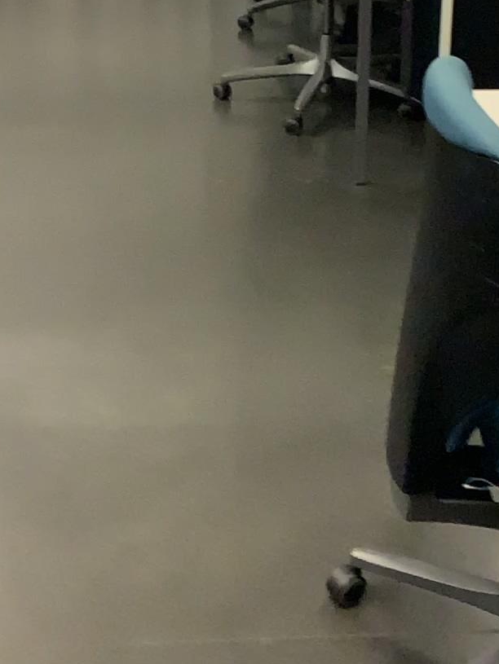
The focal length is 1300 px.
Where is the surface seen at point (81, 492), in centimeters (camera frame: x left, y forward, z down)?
(30, 242, 29)

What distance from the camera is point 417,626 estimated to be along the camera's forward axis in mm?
2101

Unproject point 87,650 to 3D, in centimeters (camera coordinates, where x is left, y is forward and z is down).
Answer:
(25, 208, 49)

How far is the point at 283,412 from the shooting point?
2.64 meters

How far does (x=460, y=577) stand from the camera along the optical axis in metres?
2.13

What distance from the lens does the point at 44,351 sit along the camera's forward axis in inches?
112

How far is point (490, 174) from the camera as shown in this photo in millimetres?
1463

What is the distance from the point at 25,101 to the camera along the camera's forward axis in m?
4.20

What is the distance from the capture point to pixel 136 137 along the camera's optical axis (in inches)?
154

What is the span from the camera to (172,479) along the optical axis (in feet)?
8.06

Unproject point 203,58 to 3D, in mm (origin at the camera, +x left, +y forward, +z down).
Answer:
(166, 4567, -971)

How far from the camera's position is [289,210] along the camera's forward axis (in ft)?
11.4
